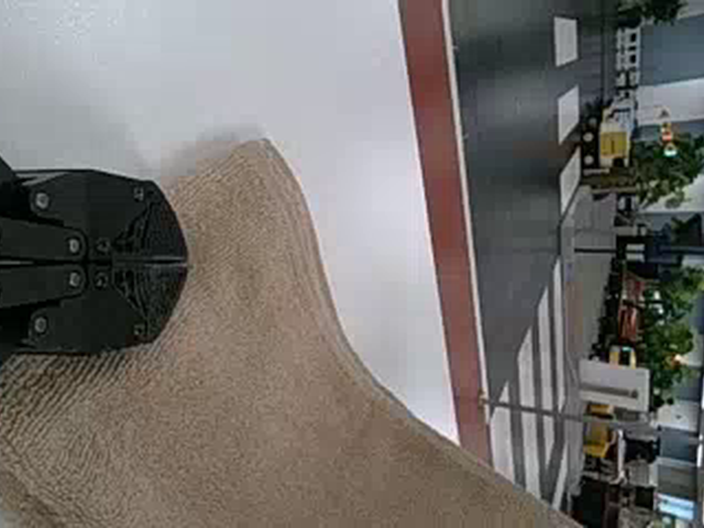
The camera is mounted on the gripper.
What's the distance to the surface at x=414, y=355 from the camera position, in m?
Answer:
The surface at x=414, y=355 appears at a camera distance of 0.45 metres.
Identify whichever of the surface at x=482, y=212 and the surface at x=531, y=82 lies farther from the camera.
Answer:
Of the surface at x=482, y=212 and the surface at x=531, y=82, the one farther from the camera is the surface at x=531, y=82.
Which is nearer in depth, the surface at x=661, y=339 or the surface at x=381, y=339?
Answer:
Of the surface at x=661, y=339 and the surface at x=381, y=339, the one in front from the camera's view is the surface at x=381, y=339.
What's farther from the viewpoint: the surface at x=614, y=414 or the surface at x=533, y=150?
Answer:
Ranking the surface at x=614, y=414 and the surface at x=533, y=150 by depth, the farther comes out as the surface at x=614, y=414.
